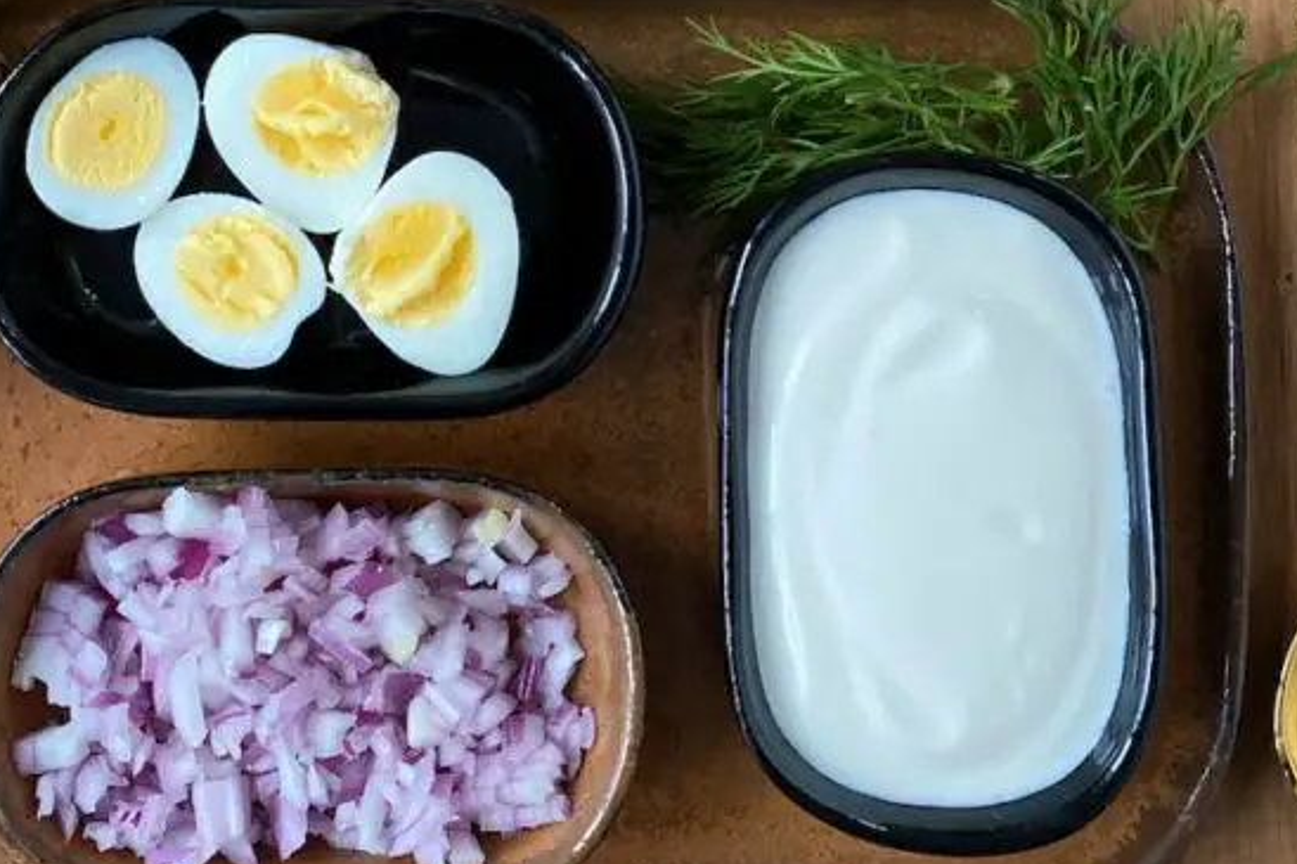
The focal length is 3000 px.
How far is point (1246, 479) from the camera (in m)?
0.495
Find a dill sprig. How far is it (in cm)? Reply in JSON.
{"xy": [966, 105], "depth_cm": 49.2}
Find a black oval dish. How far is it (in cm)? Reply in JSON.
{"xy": [1144, 514], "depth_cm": 46.7}
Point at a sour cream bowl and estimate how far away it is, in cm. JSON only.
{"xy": [940, 505], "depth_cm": 47.5}
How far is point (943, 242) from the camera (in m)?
0.480
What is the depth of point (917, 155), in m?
0.478
